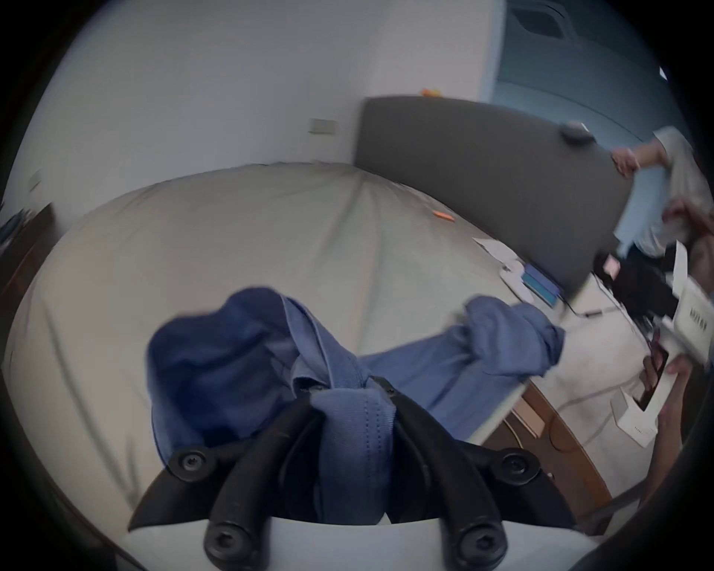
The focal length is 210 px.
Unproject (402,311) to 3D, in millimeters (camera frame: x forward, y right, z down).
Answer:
(336, 72, 40)

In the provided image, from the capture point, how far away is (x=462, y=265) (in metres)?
0.477

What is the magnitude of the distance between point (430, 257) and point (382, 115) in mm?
997

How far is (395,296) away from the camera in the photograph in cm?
36.2

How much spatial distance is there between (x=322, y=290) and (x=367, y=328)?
3.91 inches

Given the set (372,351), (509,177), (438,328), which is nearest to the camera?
(372,351)

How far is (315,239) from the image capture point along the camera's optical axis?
0.462 m

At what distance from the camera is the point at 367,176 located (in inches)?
41.52

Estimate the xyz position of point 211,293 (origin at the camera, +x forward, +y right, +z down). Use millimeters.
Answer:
(300, -243, 11)

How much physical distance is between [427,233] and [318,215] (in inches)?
12.35

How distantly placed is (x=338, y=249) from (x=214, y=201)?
525 mm

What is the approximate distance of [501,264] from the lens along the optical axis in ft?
1.725

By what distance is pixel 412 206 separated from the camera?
0.754 meters

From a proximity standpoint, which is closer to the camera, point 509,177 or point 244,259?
point 244,259

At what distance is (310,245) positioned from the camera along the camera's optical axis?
441 mm

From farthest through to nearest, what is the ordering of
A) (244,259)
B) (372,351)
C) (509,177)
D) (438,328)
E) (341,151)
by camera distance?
(341,151) > (509,177) > (244,259) > (438,328) > (372,351)

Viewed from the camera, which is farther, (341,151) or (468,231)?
(341,151)

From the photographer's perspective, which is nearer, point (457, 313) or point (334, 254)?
point (457, 313)

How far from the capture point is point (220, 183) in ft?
2.475

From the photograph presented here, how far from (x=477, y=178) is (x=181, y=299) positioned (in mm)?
928

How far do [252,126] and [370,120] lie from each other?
2.285ft

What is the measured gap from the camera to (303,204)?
2.032ft

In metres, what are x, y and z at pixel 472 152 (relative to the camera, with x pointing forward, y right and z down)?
(0.615, 0.430, -0.501)
